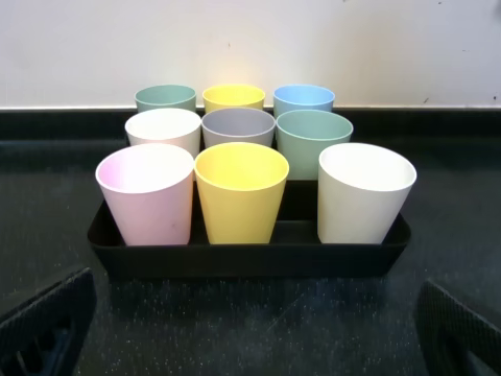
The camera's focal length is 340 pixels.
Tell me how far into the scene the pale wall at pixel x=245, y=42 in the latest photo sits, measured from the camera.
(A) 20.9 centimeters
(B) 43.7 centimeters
B
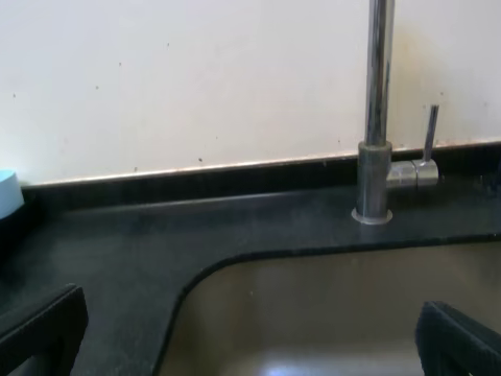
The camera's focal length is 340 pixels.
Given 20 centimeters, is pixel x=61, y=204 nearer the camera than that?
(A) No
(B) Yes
A
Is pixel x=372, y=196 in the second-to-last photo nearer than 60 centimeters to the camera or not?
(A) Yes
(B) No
A
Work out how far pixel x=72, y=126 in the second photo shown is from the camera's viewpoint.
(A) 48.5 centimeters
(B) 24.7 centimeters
A
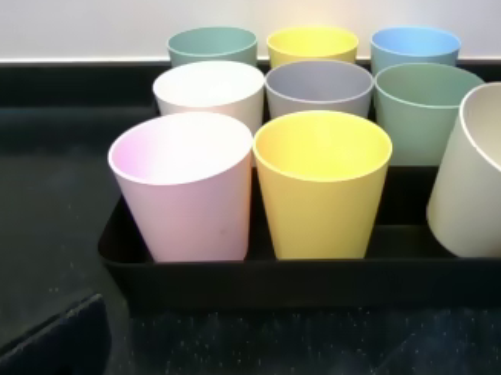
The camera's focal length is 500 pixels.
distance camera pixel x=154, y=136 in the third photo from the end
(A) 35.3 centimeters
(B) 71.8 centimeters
A
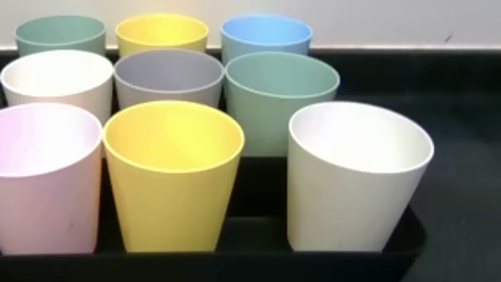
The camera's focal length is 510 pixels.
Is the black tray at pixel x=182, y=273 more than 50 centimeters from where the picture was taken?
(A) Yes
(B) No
B
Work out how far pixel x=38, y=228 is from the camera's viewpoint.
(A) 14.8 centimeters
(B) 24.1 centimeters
B
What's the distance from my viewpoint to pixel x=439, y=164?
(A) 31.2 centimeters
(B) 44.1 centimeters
B
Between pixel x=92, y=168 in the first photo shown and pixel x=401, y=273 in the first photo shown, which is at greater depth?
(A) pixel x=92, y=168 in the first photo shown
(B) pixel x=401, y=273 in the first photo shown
A
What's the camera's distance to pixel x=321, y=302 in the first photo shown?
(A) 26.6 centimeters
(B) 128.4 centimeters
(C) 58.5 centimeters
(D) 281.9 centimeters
A
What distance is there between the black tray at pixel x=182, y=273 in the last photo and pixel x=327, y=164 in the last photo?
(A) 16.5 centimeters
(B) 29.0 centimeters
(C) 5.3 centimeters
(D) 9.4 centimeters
D
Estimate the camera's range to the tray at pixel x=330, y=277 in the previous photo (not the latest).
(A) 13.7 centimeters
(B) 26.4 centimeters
B
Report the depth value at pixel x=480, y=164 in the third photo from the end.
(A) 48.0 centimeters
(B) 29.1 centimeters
A
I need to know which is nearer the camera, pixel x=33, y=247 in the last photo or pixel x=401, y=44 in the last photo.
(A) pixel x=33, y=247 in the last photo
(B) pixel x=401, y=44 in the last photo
A
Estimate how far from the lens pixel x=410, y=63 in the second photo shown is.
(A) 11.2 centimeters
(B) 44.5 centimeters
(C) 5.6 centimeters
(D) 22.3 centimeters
B
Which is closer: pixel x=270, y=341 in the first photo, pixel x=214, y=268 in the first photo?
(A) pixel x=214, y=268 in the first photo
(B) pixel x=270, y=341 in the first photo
B
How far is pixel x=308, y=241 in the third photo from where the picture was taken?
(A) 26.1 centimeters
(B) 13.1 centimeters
A
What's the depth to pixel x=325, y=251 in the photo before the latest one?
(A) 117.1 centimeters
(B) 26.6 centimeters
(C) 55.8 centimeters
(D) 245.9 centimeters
B
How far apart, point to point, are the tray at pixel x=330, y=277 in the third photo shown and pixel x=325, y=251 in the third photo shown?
1.4 centimeters
